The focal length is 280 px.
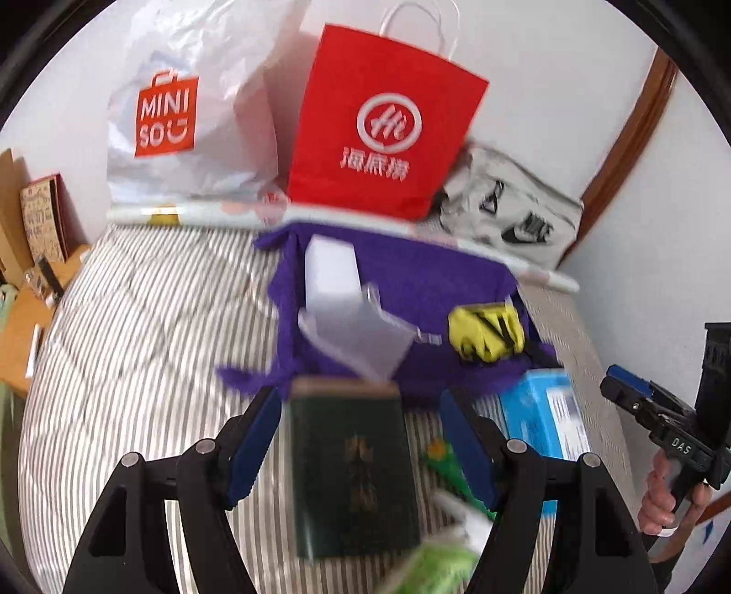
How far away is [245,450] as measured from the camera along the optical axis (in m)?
0.073

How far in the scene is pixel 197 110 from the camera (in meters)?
0.196

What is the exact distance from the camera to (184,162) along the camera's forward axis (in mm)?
237

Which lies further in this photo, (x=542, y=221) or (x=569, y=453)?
(x=542, y=221)

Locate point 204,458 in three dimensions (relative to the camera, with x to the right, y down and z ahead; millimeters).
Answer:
(-45, 41, 64)

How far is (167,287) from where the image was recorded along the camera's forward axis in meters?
0.251

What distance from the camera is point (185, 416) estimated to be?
7.50 inches

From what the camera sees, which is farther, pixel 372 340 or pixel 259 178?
pixel 259 178

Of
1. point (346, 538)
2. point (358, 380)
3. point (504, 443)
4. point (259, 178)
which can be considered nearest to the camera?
point (504, 443)

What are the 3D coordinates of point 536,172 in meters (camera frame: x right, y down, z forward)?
(0.315, -0.261, 0.381)

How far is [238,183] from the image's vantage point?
29.8cm

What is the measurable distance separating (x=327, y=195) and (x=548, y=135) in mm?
502

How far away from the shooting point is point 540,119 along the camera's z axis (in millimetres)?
377

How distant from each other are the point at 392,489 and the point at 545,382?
0.684 ft

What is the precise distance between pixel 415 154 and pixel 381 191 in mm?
79

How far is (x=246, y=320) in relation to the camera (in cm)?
26.2

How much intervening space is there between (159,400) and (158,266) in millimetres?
163

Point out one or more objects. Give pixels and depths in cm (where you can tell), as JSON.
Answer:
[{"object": "purple cloth", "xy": [411, 283], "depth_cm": 35.5}, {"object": "blue packet", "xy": [544, 420], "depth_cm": 22.2}, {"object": "green packet", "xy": [452, 466]}, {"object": "red paper bag", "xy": [384, 128], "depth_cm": 30.5}, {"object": "white box", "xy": [330, 274], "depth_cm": 27.4}, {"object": "clear plastic bag", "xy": [361, 333]}]
